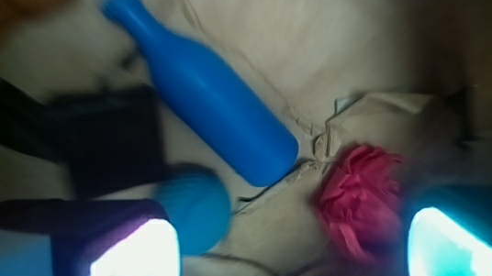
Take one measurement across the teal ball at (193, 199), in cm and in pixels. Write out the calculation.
Real size ≈ 4.5 cm
Edge pixels: (176, 165), (215, 243)
Size in pixels = √((215 - 176)² + (243 - 165)²) = 87 px
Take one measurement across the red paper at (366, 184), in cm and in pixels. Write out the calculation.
Real size ≈ 5.6 cm
Edge pixels: (339, 250), (382, 149)
Size in pixels = √((382 - 339)² + (250 - 149)²) = 110 px
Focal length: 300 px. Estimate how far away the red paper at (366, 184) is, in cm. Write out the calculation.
Distance = focal length × real size / size in pixels = 300 × 5.6 / 110 = 15.3 cm
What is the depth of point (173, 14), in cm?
14.2
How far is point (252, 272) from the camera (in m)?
0.181
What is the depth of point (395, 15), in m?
0.167
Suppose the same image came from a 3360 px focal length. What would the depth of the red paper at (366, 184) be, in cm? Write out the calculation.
Distance = focal length × real size / size in pixels = 3360 × 5.6 / 110 = 171.1 cm
